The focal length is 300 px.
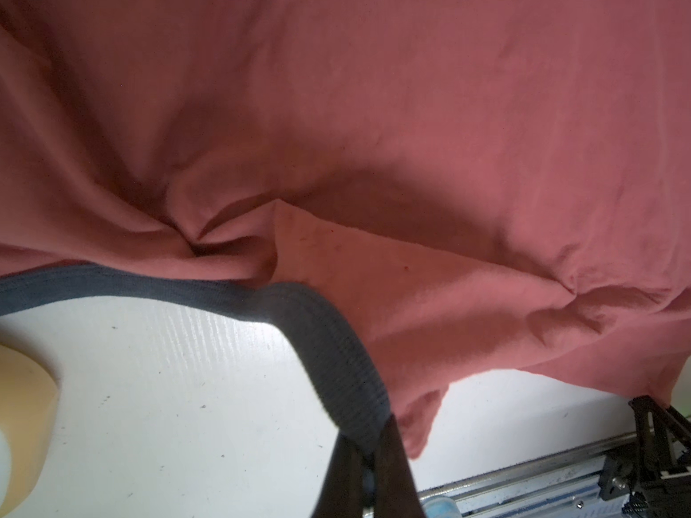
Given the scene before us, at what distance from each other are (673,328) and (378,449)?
0.346 metres

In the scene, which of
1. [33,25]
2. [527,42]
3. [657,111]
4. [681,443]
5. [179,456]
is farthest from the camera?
[681,443]

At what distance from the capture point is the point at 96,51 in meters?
0.133

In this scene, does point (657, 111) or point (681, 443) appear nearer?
point (657, 111)

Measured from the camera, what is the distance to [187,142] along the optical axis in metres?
0.149

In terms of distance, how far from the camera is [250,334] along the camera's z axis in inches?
7.85

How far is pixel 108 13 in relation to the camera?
129 millimetres

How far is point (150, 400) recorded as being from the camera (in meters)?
0.202

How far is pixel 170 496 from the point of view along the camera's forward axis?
22.6 centimetres

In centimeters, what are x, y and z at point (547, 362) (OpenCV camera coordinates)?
(17.6, 8.4, 24.4)

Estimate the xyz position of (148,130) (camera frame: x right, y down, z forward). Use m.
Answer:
(-0.090, -0.056, 0.145)

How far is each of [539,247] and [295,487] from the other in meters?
0.255

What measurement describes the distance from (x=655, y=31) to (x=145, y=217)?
0.955 feet

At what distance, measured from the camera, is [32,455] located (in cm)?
16.5

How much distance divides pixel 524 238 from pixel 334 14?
0.161m

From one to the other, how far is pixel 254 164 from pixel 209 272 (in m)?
0.058

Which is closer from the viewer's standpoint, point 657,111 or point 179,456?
point 657,111

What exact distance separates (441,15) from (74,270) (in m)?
0.217

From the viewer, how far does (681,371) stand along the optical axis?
292 millimetres

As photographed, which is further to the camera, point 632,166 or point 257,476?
point 257,476

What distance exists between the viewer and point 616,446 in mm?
310

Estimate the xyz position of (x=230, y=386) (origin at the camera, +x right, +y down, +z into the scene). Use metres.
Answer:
(-0.077, 0.081, 0.209)

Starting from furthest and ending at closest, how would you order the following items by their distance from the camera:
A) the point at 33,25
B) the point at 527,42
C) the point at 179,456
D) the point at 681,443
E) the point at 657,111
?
the point at 681,443 > the point at 179,456 > the point at 657,111 > the point at 527,42 > the point at 33,25
